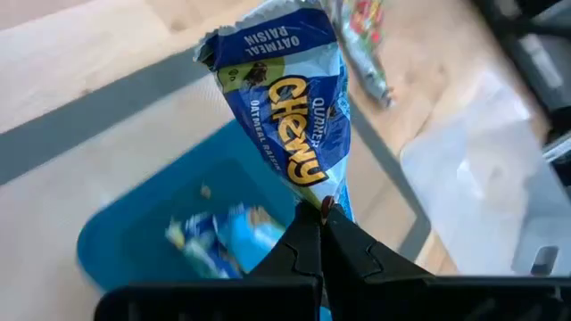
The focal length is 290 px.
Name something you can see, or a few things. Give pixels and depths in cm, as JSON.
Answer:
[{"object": "blue granola bar", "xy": [284, 116], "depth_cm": 8.9}]

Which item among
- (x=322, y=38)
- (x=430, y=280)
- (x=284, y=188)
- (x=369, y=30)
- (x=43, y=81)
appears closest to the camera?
(x=430, y=280)

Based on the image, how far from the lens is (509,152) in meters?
0.468

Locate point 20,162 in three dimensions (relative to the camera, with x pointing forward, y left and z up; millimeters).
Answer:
(172, 160, 0)

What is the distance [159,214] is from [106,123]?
73 mm

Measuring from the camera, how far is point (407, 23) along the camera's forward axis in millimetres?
411

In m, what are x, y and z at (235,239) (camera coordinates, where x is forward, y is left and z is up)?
(0.214, 0.039, -0.056)

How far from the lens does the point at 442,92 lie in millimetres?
413

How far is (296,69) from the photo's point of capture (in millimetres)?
87

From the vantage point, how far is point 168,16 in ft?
0.782

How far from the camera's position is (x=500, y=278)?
0.115 ft

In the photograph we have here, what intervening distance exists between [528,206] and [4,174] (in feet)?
2.034

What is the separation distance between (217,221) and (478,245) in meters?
0.338

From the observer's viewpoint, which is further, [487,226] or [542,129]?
[542,129]

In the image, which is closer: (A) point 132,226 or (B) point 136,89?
(A) point 132,226

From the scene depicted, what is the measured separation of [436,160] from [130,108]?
0.345 m

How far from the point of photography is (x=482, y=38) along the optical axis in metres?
0.516

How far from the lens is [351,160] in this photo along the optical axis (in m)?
0.297
